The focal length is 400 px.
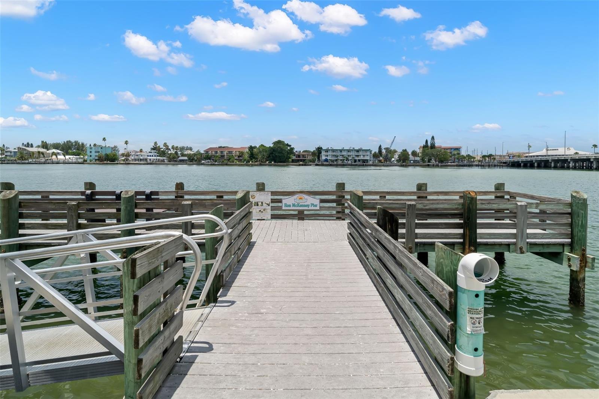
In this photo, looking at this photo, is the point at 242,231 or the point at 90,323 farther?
the point at 242,231

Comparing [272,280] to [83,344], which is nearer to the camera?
[83,344]

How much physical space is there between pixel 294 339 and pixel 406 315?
141cm

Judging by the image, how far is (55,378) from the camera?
4.27 meters

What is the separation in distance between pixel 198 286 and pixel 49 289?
22.4ft

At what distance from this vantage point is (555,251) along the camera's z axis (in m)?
9.34

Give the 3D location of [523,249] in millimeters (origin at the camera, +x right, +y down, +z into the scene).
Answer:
(5047, 1126, 8984)

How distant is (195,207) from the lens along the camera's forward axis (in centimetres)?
985

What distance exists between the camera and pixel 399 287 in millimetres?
5289

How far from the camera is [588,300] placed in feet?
32.7

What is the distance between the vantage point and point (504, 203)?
902cm

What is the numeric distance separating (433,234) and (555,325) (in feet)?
10.0

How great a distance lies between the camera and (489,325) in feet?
27.4

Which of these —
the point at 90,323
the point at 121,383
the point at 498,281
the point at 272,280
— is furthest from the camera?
the point at 498,281

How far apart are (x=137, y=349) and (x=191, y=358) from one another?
105cm

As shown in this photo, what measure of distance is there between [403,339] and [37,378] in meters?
4.06

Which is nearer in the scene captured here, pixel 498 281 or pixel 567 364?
pixel 567 364

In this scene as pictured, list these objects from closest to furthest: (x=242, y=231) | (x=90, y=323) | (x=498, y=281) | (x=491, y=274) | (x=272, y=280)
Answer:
(x=491, y=274), (x=90, y=323), (x=272, y=280), (x=242, y=231), (x=498, y=281)

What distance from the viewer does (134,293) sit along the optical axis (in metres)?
3.27

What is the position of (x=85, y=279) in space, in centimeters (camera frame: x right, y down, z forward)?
(-356, 134, 664)

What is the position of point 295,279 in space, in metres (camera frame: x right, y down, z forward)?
(-0.06, 1.42, 7.09)

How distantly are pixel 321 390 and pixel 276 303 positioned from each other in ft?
7.58

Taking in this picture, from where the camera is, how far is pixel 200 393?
11.9ft
